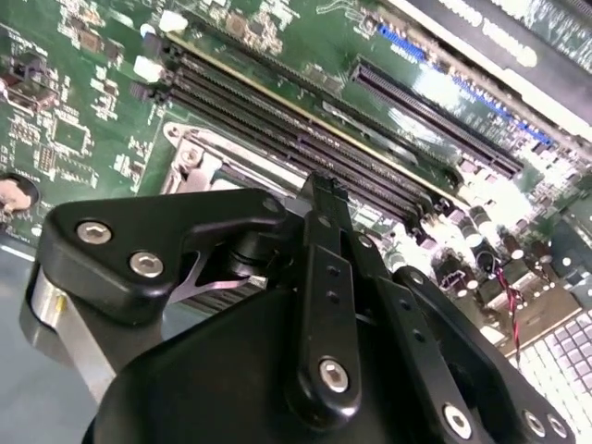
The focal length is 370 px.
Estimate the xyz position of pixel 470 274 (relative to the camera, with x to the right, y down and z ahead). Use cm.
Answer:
(9.9, 3.1, 20.6)

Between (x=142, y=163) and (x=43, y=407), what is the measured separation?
0.418ft

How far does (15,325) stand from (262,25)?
0.646ft

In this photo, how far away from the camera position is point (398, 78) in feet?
0.506

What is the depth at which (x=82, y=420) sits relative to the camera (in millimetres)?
178

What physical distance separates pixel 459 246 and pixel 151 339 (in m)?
0.179

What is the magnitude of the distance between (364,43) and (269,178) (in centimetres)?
7.4

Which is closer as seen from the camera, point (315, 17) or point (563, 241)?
point (315, 17)

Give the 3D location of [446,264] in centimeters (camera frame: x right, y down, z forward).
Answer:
(8.7, 2.5, 20.9)

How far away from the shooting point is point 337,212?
5.28 inches

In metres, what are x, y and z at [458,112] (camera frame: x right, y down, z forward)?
(0.072, -0.047, 0.160)

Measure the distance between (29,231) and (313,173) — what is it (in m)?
0.182

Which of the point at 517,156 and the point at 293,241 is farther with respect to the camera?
the point at 517,156

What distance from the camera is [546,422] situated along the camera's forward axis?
0.257 ft

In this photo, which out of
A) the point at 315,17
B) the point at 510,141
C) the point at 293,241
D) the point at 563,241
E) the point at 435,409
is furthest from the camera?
the point at 563,241

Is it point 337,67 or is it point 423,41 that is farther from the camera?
point 337,67

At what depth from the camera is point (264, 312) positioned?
7.8 cm

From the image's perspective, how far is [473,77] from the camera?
0.087 meters

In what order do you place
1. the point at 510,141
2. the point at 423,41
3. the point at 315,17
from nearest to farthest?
the point at 423,41 → the point at 315,17 → the point at 510,141

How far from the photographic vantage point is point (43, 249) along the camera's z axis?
0.070 metres

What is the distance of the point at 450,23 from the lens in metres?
0.082

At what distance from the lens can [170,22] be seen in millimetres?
130

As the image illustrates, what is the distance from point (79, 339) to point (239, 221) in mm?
46
